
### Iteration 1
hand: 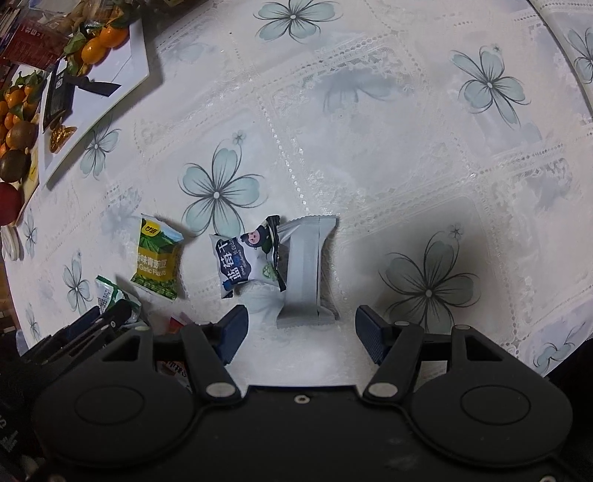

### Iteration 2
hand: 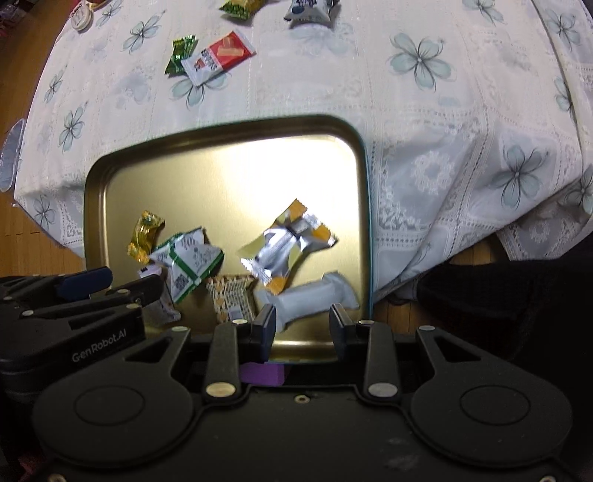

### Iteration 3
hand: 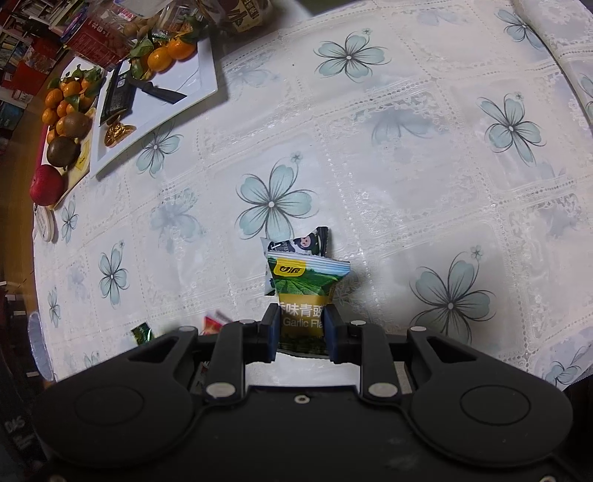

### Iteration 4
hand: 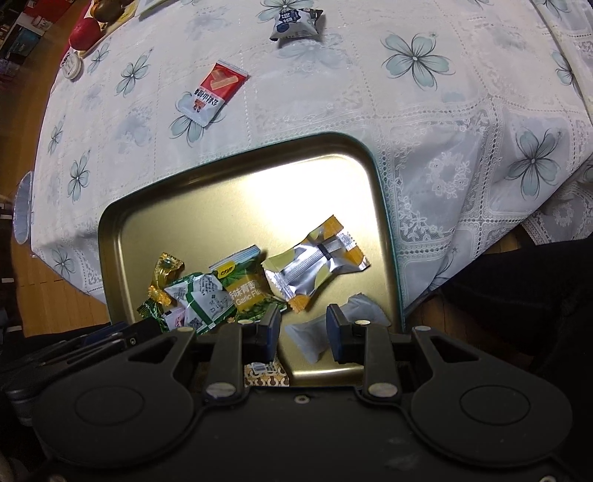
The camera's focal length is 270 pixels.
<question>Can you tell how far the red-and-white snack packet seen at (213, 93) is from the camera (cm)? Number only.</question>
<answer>26</answer>
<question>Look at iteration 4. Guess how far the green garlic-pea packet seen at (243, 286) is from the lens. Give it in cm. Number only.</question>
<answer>23</answer>
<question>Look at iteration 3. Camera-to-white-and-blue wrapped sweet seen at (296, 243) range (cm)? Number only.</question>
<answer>22</answer>
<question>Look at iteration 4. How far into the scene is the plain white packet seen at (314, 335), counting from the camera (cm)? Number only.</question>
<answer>22</answer>
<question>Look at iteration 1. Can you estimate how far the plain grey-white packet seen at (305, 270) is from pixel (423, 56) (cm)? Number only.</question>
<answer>20</answer>
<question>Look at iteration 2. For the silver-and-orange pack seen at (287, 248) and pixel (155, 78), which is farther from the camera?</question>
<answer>pixel (155, 78)</answer>
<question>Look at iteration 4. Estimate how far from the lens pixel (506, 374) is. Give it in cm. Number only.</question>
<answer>5</answer>
